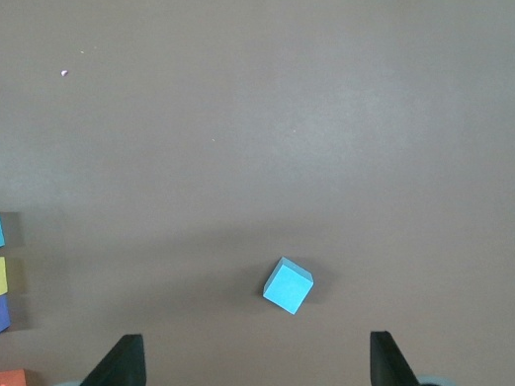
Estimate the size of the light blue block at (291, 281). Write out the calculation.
Real size ≈ 6.9 cm
Endpoints: (277, 304), (300, 267)
Apparent size = √((300 - 277)² + (304 - 267)²) = 44 px
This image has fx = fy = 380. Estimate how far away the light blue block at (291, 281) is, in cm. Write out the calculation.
Depth = focal length × real size / apparent size = 380 × 6.9 / 44 = 59.6 cm
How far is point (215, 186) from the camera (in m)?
0.651
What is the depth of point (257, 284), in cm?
66.4
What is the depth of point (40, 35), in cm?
62.8
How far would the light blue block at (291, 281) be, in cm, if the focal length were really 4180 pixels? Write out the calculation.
Depth = focal length × real size / apparent size = 4180 × 6.9 / 44 = 655.5 cm
